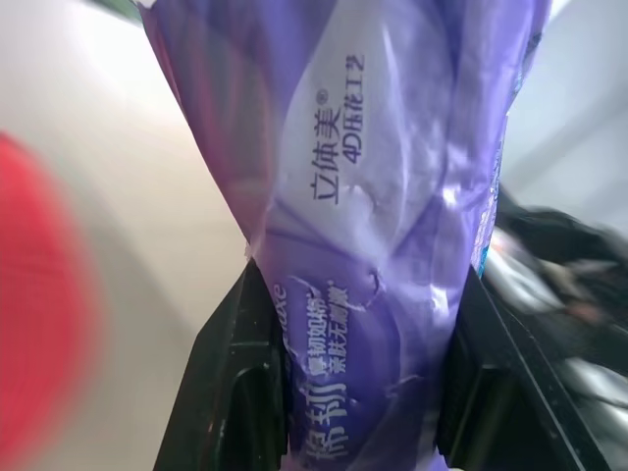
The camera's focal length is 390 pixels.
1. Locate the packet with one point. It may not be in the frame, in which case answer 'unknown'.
[392, 196]
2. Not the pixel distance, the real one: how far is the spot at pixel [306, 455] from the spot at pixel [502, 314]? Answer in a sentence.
It's about 4.2 cm.
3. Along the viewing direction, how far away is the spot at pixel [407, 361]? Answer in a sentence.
It's about 6.0 cm away.
